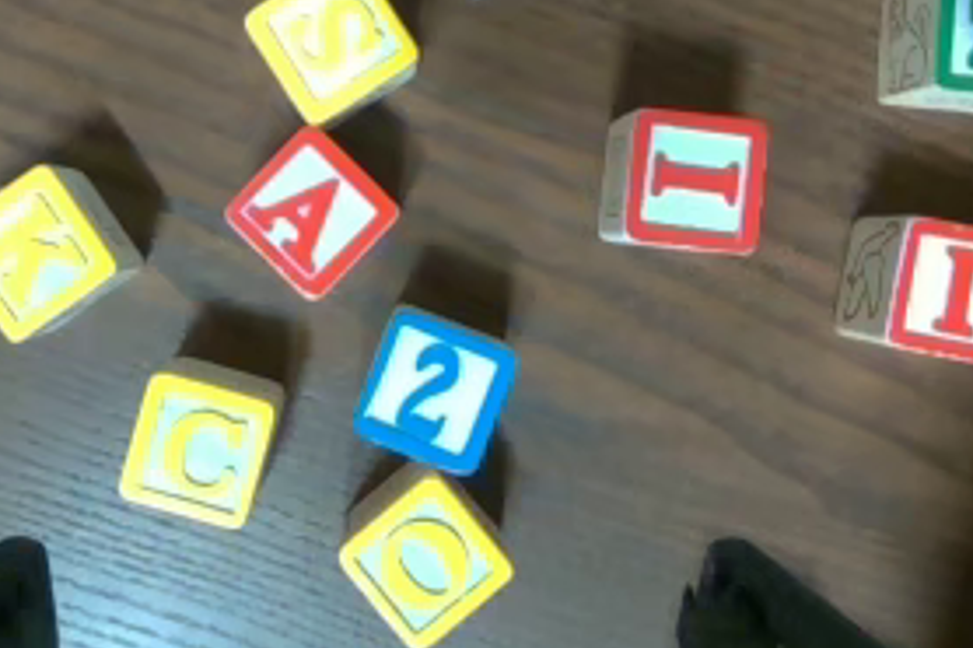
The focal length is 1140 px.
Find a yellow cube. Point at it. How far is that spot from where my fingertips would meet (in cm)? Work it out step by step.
Where the fingertips would meet: at (349, 606), depth ≈ 9.5 cm
Yellow cube: at (327, 29), depth ≈ 25.7 cm
Ahead = object depth − fingertip depth = 25.7 − 9.5 = 16.2 cm
Right of the fingertips ≈ -0.7 cm
Down from the fingertips ≈ -7.3 cm
Distance = √(ahead² + right² + down²) = √(16.2² + (-0.7)² + (-7.3)²) = 17.8 cm
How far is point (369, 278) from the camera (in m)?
0.286
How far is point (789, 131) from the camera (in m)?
0.285
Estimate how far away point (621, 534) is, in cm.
28.3
